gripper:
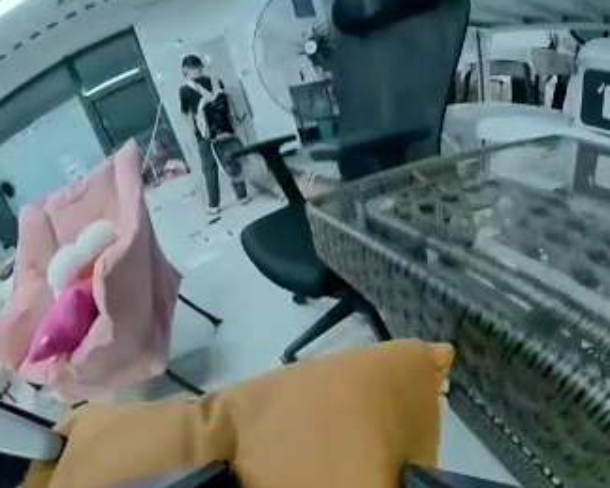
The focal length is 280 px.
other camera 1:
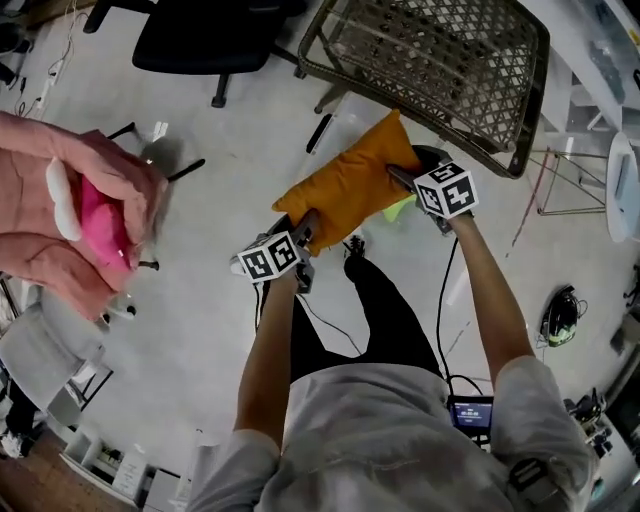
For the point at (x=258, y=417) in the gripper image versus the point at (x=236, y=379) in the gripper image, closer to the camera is the point at (x=258, y=417) in the gripper image.
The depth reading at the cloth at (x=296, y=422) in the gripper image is 8 cm.
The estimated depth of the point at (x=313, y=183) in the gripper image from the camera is 260 cm.
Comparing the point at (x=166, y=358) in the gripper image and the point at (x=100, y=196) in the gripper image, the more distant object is the point at (x=100, y=196) in the gripper image.
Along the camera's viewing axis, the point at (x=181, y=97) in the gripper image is 304 cm out.
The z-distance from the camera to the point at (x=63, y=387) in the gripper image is 64 cm.
